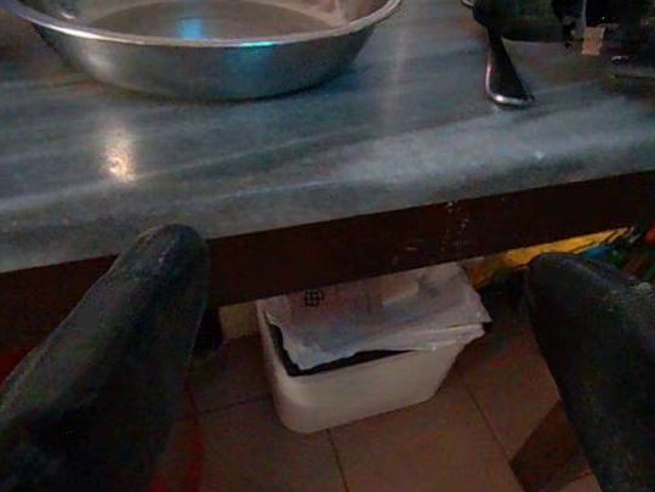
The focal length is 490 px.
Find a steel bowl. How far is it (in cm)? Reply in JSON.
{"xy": [212, 18], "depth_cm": 23.5}
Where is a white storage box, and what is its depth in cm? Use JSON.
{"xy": [318, 401], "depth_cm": 72.7}
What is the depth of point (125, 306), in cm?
6.8
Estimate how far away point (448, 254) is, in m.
0.21
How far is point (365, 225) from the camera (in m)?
0.18
